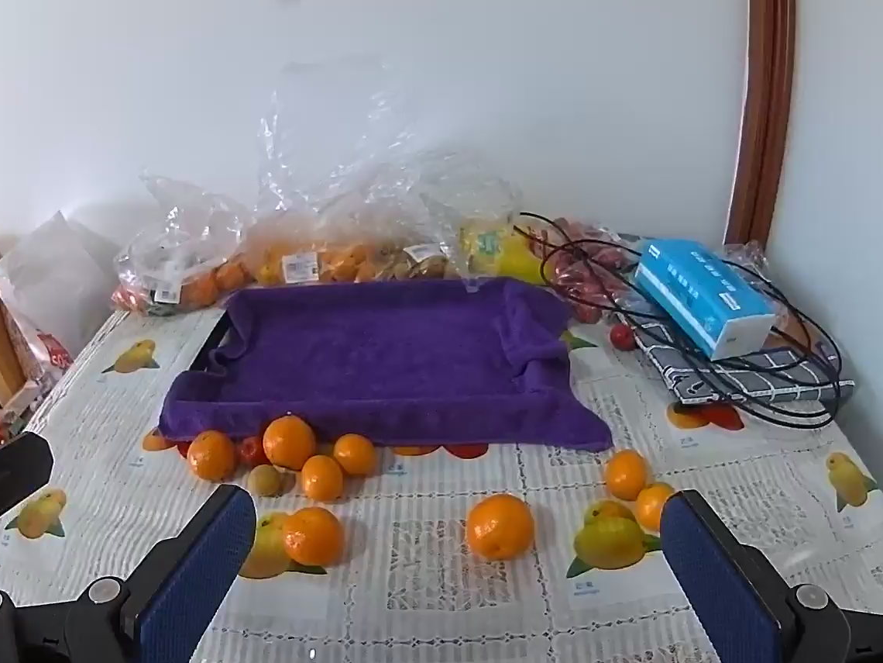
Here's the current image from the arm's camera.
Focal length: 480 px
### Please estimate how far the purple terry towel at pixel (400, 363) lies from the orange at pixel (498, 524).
22.2 cm.

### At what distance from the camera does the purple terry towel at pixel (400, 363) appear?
46.8 cm.

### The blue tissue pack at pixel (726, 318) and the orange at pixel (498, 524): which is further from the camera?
The blue tissue pack.

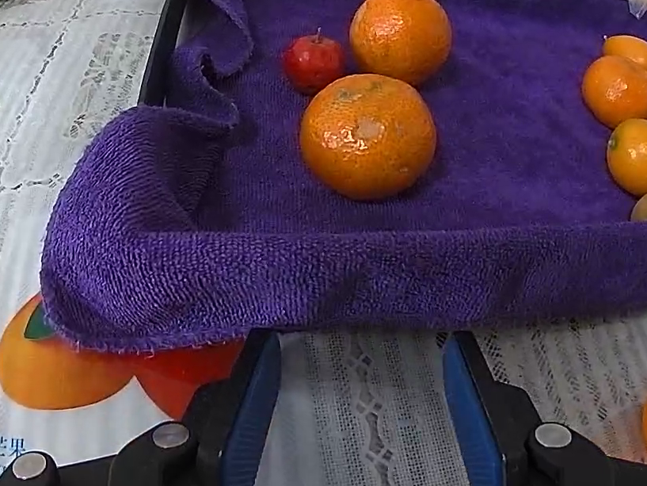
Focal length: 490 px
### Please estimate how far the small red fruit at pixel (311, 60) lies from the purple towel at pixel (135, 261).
11.4 cm.

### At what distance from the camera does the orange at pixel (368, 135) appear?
14.0 cm.

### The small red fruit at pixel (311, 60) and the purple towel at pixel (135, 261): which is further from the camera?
The small red fruit.

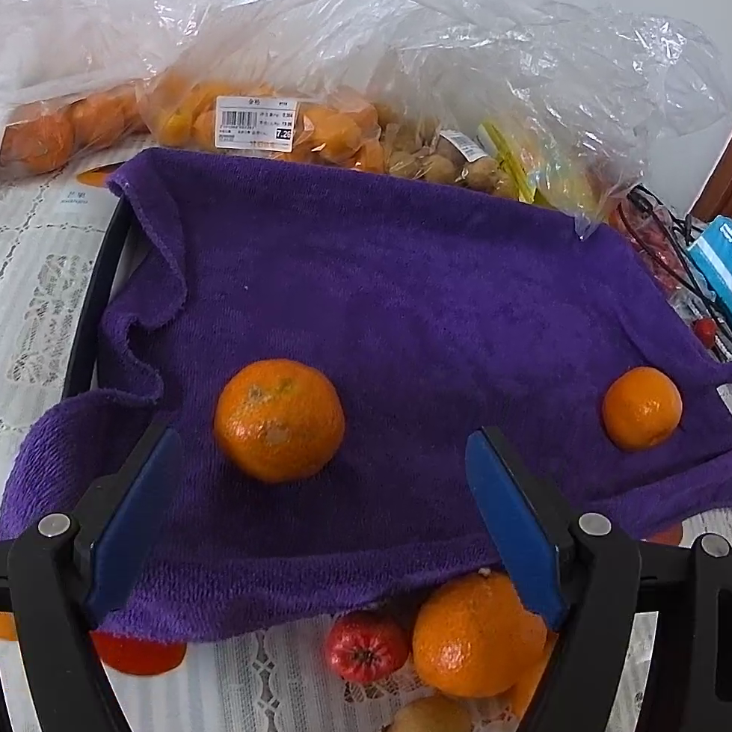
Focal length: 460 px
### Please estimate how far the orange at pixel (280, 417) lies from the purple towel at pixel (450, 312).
13.2 cm.

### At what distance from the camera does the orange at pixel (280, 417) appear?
13.8 cm.

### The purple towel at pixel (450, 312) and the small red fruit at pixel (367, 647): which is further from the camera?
The purple towel.

